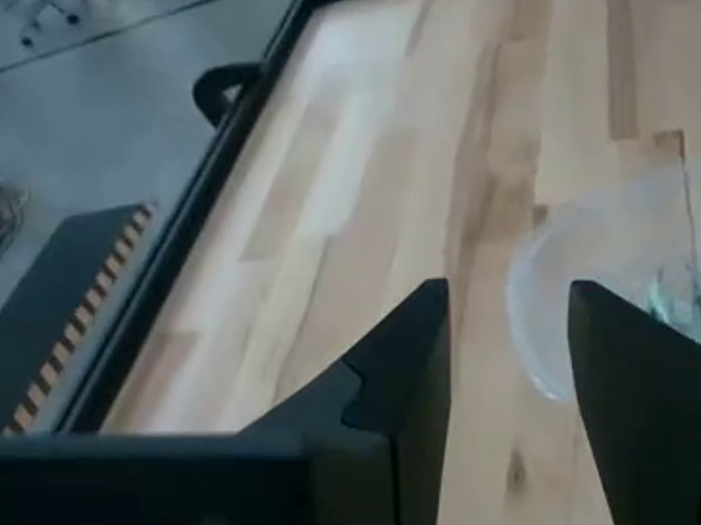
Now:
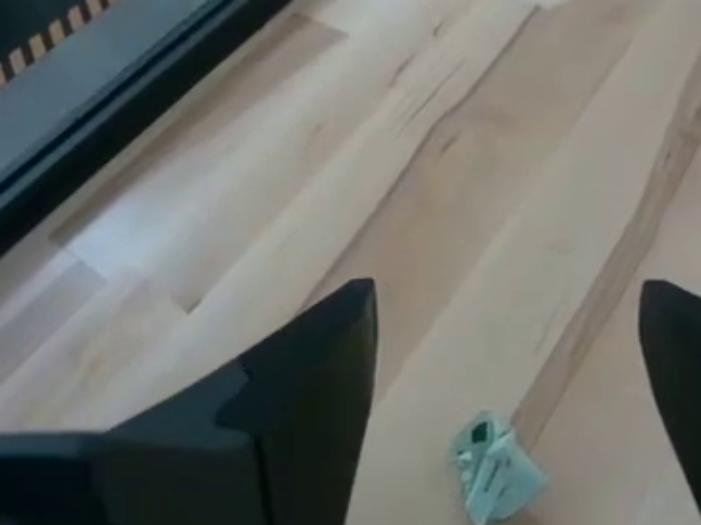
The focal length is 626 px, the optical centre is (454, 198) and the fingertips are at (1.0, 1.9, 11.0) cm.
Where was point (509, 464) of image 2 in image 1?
out of view
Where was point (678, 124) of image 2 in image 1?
[450, 273]
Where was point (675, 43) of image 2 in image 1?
[430, 214]
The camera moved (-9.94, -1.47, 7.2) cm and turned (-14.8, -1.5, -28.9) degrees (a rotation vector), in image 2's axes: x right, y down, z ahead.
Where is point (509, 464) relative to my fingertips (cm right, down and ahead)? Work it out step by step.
Same point in image 1: out of view, so can't triangulate
Estimated depth ≈ 22.8 cm
Right of the camera = (x - centre x) × depth / focal length = (509 - 454) × 22.8 / 626 = 2.0 cm
Down from the camera = (y - centre y) × depth / focal length = (464 - 198) × 22.8 / 626 = 9.7 cm
From the fingertips = (right, down, depth) - fingertips = (2.0, 9.7, 22.8) - (1.0, 1.9, 11.0) = (1.0, 7.8, 11.8) cm
Would closing now pinch that exact spot? no
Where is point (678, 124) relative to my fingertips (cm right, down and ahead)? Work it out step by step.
Same point in image 1: (450, 273)
Lens distortion: small
Without the rotation = (450, 273) rotated by (14.8, 1.5, 28.9) degrees = (470, 110)
Shift in x = 470 - 678 = -208 px
Pixels from centre = 470 - 454 = 16 px
Depth = (focal length × move right - pixels from centre × move ahead) / shift = (626 × (-9.94) - 16 × 7.2) / (-208) = (-6222.44 - 115.2) / (-208) = -6337.64 / (-208) = 30.5 cm
Right of the camera = (x - centre x) × depth / focal length = (678 - 454) × 30.5 / 626 = 10.9 cm
Down from the camera = (y - centre y) × depth / focal length = (124 - 198) × 30.5 / 626 = -3.6 cm
From the fingertips = (right, down, depth) - fingertips = (10.9, -3.6, 30.5) - (1.0, 1.9, 11.0) = (9.9, -5.5, 19.5) cm
Would closing now pinch that exact spot? no
